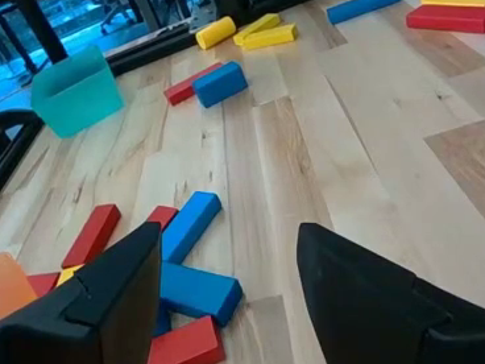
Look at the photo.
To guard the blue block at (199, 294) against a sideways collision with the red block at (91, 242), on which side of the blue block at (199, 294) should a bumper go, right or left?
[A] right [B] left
B
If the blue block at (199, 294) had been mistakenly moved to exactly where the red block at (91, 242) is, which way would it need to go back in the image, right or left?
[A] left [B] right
B
